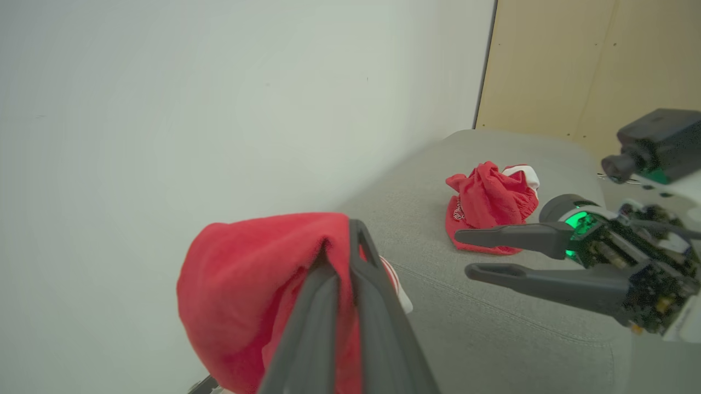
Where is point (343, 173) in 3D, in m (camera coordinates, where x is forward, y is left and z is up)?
(0.746, 0.018, 0.046)

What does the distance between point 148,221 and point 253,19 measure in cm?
35.6

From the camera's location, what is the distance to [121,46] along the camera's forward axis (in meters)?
0.307

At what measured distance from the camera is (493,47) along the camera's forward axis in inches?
61.23

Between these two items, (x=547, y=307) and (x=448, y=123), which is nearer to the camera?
(x=547, y=307)

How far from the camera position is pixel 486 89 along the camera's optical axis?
5.452ft

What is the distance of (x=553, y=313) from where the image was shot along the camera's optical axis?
0.340 meters

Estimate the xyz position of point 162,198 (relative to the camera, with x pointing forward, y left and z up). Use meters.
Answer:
(0.395, 0.282, -0.014)

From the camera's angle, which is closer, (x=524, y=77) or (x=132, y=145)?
(x=132, y=145)

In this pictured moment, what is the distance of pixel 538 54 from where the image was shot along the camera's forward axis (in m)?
1.461

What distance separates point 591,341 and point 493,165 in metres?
0.261

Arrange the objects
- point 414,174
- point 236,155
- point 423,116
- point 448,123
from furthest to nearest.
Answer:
point 448,123 → point 423,116 → point 414,174 → point 236,155

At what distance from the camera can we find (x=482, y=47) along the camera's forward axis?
4.898 feet

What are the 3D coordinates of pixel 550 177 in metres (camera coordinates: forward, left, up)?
(0.696, -0.533, 0.034)

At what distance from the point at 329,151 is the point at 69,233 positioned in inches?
19.36

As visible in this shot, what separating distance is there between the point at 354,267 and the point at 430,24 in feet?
3.464

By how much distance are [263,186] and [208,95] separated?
19.9 centimetres

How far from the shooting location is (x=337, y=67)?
0.610 meters

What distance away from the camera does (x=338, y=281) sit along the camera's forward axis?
78 millimetres

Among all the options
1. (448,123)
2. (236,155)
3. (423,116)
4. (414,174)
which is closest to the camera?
(236,155)

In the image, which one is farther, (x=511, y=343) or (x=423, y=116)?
(x=423, y=116)

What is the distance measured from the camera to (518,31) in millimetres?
1456

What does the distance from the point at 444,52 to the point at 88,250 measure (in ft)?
4.005
